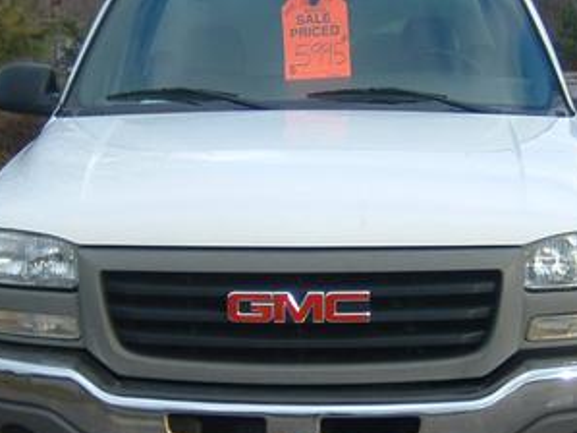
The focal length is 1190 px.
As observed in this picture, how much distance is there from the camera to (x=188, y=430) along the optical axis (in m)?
3.15

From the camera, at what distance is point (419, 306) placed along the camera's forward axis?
3192mm

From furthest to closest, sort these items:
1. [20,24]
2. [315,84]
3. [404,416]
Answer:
[20,24] → [315,84] → [404,416]

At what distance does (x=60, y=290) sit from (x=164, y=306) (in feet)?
0.96

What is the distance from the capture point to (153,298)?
324 centimetres

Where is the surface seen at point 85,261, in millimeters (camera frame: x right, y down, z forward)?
(-549, 124, 3226)

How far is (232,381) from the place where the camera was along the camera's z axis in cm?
317

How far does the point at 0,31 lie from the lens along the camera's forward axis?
33.5ft

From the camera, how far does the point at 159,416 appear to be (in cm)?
312

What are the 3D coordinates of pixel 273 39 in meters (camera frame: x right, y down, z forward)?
(-0.06, -0.69, 4.72)

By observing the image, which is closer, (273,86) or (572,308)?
(572,308)

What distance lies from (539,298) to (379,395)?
0.51 meters

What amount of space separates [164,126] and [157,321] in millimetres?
1080

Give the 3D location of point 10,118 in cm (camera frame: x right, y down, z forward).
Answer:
(-333, -116, 1441)

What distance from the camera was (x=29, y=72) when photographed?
16.2 feet

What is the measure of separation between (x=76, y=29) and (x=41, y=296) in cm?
990

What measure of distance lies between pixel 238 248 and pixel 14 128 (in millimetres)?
11760

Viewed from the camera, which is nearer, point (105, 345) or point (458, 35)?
point (105, 345)

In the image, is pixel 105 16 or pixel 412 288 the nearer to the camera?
pixel 412 288

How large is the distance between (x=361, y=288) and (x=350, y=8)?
1958 millimetres

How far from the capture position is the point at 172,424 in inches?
123

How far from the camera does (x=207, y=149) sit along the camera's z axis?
12.3 feet

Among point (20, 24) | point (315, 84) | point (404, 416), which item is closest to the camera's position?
point (404, 416)
